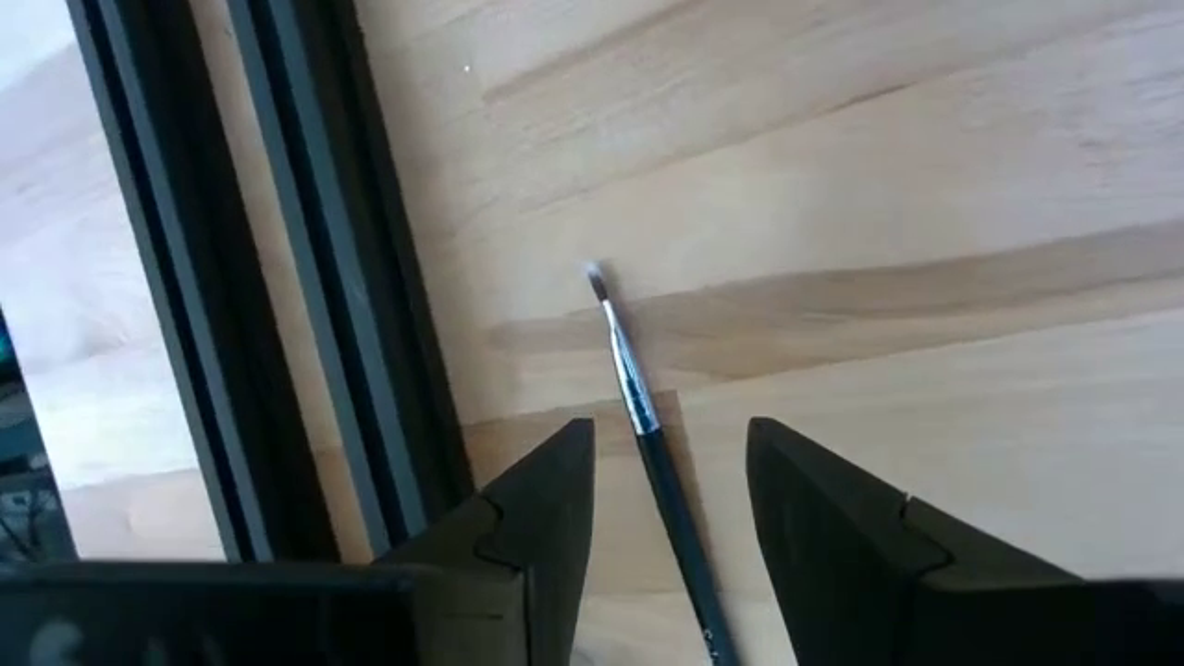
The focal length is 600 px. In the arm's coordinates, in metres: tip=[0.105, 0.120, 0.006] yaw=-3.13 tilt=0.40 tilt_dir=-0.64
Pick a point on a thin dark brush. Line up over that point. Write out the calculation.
Thin dark brush: at (637, 417)
Going straight down, the gripper lands at: (680, 412)
Gap right in the picture ≈ -0.010 m
Gap up in the picture ≈ -0.001 m
Picture right, in the arm's axes = (cos(yaw), sin(yaw)) = (cos(-3.13), sin(-3.13)) = (-1.000, -0.012)
Picture up, in the arm's axes = (-sin(yaw), cos(yaw)) = (0.012, -1.000)
Move = gap right · picture right + gap up · picture up = -0.010 · (-1.000, -0.012) + (-0.001) · (0.012, -1.000) = (0.010, 0.001) m
Goal = tip + move = (0.105, 0.120) + (0.010, 0.001) = (0.115, 0.121) m
Length of the move = √(0.010² + 0.001²) = 0.010 m
Lined up already (within 0.02 m)? 0.010 < 0.02, so yes
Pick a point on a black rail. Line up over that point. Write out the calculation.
Black rail: at (304, 278)
Going straight down, the gripper lands at: (680, 412)
Gap right in the picture ≈ -0.094 m
Gap up in the picture ≈ 0.030 m
Picture right, in the arm's axes = (cos(yaw), sin(yaw)) = (cos(-3.13), sin(-3.13)) = (-1.000, -0.012)
Picture up, in the arm's axes = (-sin(yaw), cos(yaw)) = (0.012, -1.000)
Move = gap right · picture right + gap up · picture up = -0.094 · (-1.000, -0.012) + 0.030 · (0.012, -1.000) = (0.094, -0.029) m
Goal = tip + move = (0.105, 0.120) + (0.094, -0.029) = (0.199, 0.091) m
Length of the move = √(0.094² + (-0.029)²) = 0.098 m
Lined up already (within 0.02 m)? 0.098 ≥ 0.02, so no
